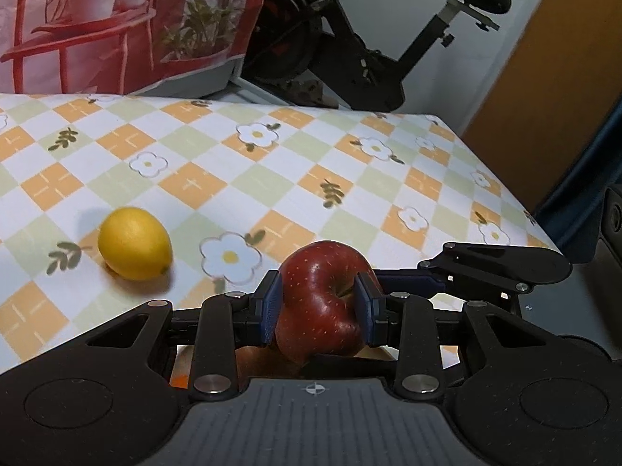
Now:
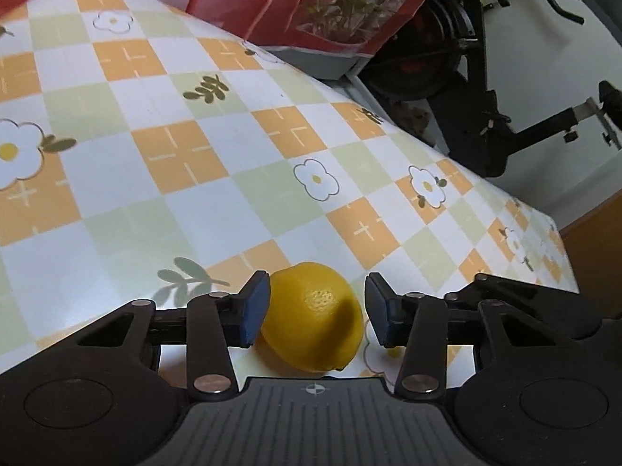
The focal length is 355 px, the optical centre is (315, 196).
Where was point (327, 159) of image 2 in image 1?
[157, 148]
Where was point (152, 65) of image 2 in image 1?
[25, 140]
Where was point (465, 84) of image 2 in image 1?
[334, 40]
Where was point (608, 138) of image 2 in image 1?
[483, 25]
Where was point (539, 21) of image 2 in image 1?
out of view
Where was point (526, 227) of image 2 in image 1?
[392, 131]
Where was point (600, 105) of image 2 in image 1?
[461, 0]
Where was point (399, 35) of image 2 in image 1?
[260, 26]
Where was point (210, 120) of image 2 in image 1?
[67, 158]
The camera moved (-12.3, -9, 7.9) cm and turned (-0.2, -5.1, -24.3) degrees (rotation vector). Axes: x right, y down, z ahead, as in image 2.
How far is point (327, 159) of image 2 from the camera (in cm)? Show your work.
Match in image 1: (157, 148)
Lens distortion: too large to triangulate
Depth ~ 32.0 cm
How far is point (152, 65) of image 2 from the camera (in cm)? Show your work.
Match in image 1: (25, 140)
Lens distortion: too large to triangulate
Depth ~ 26.7 cm
